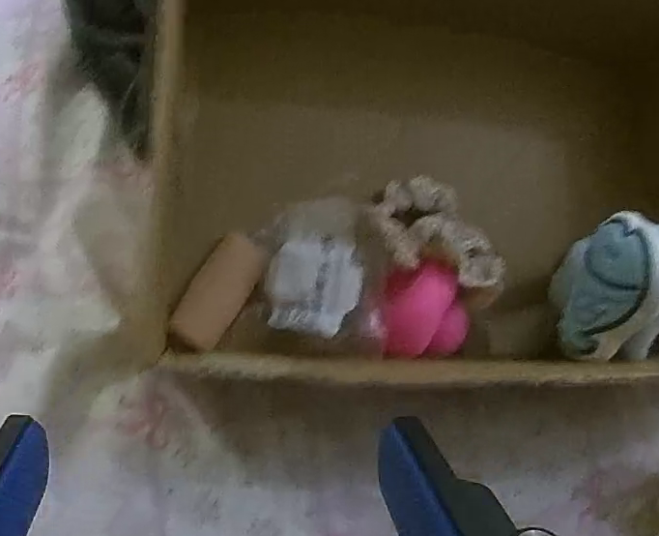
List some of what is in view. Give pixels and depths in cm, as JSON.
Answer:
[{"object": "blue plush", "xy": [621, 284], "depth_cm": 21.4}]

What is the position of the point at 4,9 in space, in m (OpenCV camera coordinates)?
(-0.192, -0.161, 0.300)

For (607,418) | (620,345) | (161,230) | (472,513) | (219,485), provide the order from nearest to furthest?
(472,513)
(161,230)
(219,485)
(620,345)
(607,418)

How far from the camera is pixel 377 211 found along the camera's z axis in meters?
0.236

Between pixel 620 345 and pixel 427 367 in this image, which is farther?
pixel 620 345

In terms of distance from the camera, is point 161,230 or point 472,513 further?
point 161,230

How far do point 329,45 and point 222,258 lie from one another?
0.121 m

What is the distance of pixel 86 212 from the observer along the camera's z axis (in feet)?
0.830

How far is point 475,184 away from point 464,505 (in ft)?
0.738

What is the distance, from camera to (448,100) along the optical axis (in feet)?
0.962

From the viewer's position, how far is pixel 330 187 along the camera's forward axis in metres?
0.270

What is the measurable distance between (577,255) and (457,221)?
0.061 meters

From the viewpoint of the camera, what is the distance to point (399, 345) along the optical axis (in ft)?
0.759

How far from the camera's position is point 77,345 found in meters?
0.211

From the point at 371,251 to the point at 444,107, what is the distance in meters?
0.101

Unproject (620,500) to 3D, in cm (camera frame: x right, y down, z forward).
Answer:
(14.2, 10.7, 24.3)

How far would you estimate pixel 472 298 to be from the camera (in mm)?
251

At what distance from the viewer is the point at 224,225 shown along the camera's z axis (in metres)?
0.255
